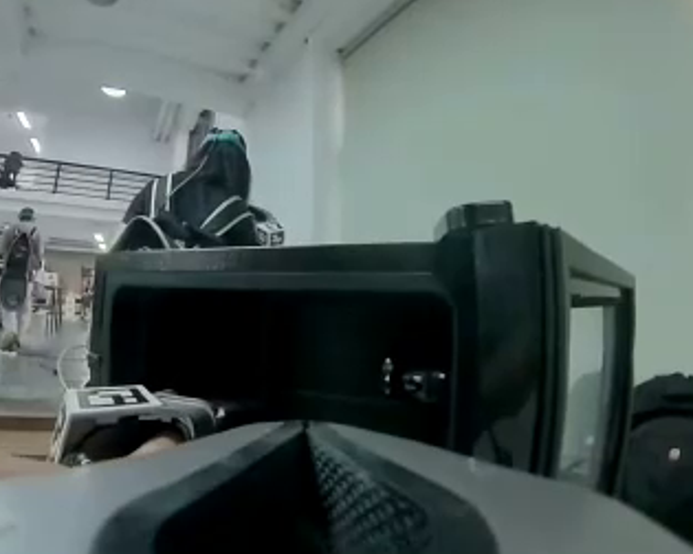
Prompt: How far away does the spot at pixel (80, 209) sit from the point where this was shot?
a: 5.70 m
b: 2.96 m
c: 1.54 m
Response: a: 5.70 m

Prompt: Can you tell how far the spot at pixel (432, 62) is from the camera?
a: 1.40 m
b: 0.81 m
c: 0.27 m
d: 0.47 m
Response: a: 1.40 m

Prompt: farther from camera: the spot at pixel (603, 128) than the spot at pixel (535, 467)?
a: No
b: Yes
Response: b: Yes

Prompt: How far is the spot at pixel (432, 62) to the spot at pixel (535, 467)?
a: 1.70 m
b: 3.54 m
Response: a: 1.70 m

